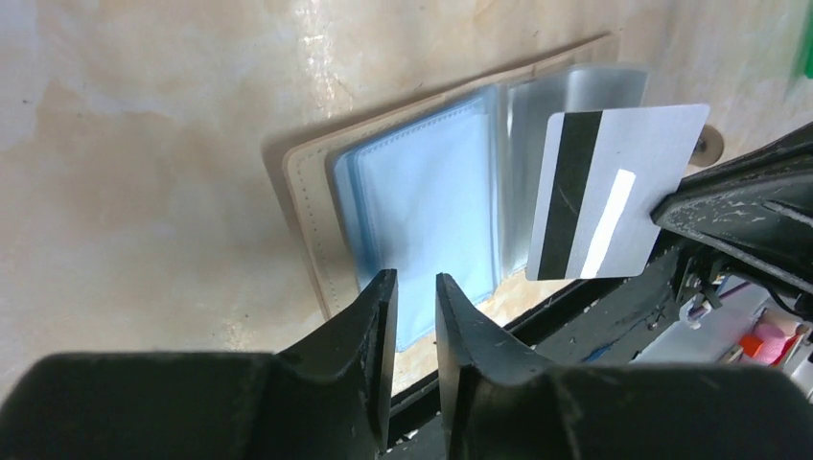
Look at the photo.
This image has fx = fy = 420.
> I want to know how far the thin credit card @ (616,152) is from the camera. (Unit: mm) A rough figure will do. Reply in plain English.
Close to 151 mm.
> How much left-right adjustment before the fingers are lined up with the thin credit card @ (616,152), in mm? A rough figure will do. Reply in plain English.
Should be 74 mm right.
